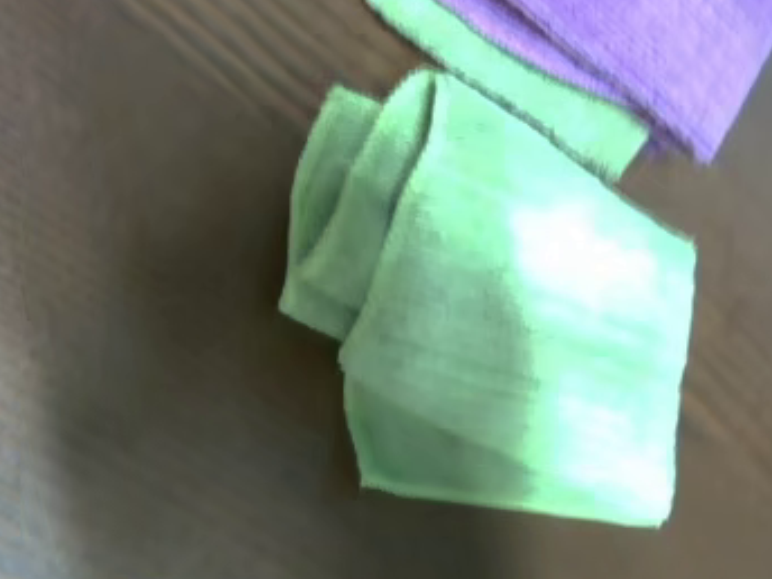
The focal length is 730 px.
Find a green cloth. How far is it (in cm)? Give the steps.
Location: (499, 288)
Endpoints: (466, 501), (507, 114)
Apparent size = √((507 - 466)² + (501 - 114)²) = 389 px
Physical size ≈ 13.4 cm
Depth = focal length · physical size / apparent size = 730 · 13.4 / 389 = 25.1 cm
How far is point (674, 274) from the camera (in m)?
0.28
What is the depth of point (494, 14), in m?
0.27
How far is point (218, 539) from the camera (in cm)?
22.5
